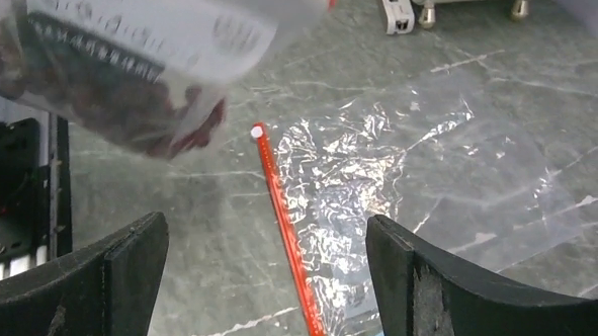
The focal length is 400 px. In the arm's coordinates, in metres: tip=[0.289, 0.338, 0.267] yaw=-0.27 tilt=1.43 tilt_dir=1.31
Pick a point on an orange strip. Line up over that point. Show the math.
Orange strip: pixel (309, 306)
Going straight down, the gripper lands at: (307, 334)
Offset right in the image ≈ 0.002 m
Offset up in the image ≈ 0.026 m
Image right, in the arm's axes = (cos(yaw), sin(yaw)) = (cos(-0.27), sin(-0.27)) = (0.964, -0.267)
Image up, in the arm's axes = (-sin(yaw), cos(yaw)) = (0.267, 0.964)
Move = offset right · image right + offset up · image up = 0.002 · (0.964, -0.267) + 0.026 · (0.267, 0.964) = (0.009, 0.025) m
Target = tip + move = (0.289, 0.338) + (0.009, 0.025) = (0.298, 0.363) m
Distance to move = √(0.009² + 0.025²) = 0.027 m
Lined up already (within 0.02 m)? 0.027 ≥ 0.02, so no
